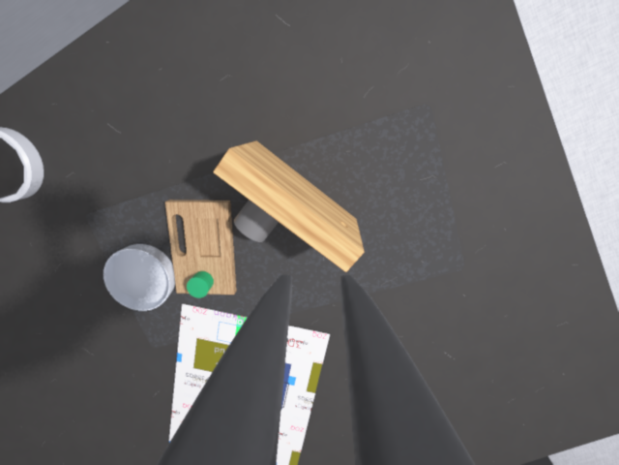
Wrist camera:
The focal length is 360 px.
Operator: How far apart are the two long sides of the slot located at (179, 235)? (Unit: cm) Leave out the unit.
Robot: 1.5
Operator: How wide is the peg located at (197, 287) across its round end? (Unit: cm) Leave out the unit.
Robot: 2.8
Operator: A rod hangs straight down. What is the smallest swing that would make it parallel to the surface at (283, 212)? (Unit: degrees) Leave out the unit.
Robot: 90
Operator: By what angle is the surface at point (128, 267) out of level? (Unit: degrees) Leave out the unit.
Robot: 0
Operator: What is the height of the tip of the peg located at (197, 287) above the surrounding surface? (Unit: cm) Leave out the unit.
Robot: 2.1
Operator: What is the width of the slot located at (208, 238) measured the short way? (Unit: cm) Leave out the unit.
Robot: 2.8
